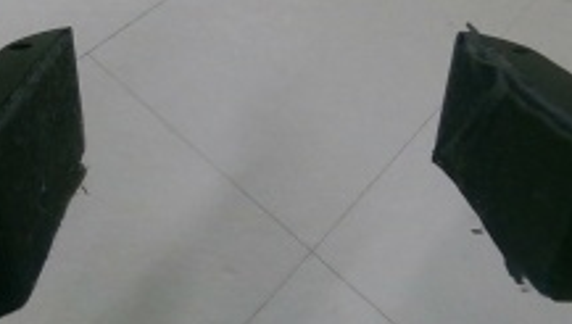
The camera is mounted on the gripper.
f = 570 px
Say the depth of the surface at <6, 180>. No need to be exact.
8 cm.

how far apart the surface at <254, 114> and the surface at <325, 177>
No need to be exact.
3 cm.

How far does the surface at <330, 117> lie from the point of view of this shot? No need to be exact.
18 cm.

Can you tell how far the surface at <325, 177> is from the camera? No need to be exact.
17 cm.

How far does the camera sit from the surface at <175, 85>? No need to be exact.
18 cm.

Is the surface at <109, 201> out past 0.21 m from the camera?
No.

